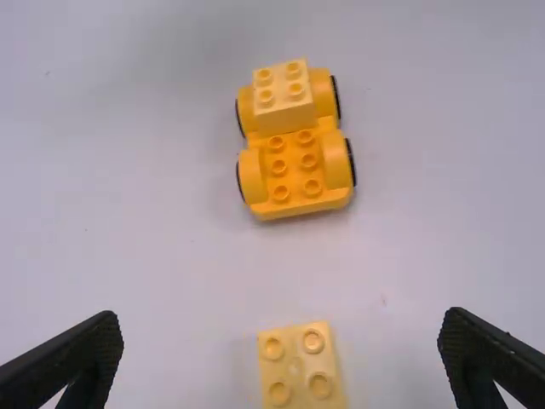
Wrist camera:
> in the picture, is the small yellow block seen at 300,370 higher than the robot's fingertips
no
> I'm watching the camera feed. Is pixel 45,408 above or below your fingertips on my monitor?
below
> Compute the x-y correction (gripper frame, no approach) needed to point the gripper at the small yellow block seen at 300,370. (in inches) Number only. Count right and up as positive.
(0.3, -1.8)
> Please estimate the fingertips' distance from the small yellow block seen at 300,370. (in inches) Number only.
2.0
